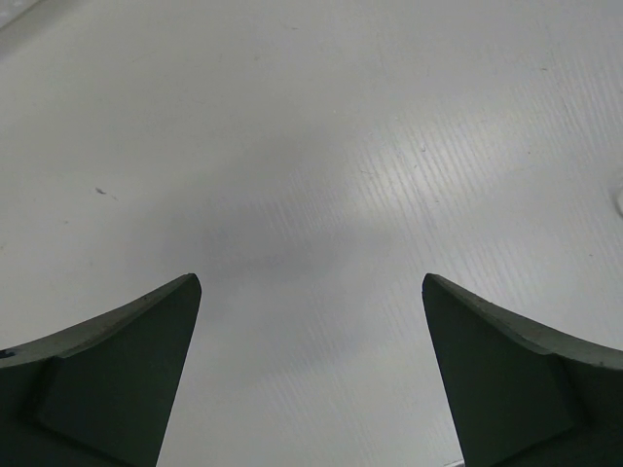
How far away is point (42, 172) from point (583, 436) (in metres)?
0.31

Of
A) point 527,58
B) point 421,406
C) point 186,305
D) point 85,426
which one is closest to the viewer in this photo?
point 85,426

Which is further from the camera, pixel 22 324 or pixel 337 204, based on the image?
pixel 22 324

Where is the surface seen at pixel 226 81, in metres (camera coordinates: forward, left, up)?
(0.241, 0.048, 0.103)

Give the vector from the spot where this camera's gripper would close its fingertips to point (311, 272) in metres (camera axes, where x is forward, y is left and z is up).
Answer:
(0.104, -0.008, -0.003)

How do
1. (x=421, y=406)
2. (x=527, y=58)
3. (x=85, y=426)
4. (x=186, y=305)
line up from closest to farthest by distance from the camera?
(x=85, y=426)
(x=186, y=305)
(x=527, y=58)
(x=421, y=406)

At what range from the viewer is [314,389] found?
0.869 feet

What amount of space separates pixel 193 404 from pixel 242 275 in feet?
0.34

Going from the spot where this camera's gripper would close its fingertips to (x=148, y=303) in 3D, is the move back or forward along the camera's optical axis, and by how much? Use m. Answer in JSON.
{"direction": "back", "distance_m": 0.037}

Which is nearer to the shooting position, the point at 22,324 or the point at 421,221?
the point at 421,221

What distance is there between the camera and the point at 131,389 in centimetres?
9.8

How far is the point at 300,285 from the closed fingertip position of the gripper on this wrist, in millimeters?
106

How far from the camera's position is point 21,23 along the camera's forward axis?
0.802 ft

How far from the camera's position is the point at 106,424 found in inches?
3.40

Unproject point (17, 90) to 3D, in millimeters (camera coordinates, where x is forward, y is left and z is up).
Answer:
(252, 187, 101)

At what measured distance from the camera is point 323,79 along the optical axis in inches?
9.28

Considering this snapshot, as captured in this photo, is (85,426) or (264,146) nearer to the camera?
(85,426)

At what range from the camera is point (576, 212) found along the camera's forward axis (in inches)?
9.10

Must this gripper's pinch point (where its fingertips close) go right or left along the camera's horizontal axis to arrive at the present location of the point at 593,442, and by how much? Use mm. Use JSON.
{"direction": "right", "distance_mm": 49}

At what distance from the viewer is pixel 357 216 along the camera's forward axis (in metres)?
0.24

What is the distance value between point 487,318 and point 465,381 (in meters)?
0.02

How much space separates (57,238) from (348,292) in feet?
0.66

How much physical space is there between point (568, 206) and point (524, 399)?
0.667ft

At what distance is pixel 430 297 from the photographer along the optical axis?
14.1cm

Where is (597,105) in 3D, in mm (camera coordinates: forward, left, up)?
(222, -178, 83)

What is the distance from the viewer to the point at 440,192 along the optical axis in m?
0.24

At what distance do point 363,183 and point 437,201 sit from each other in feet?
0.16
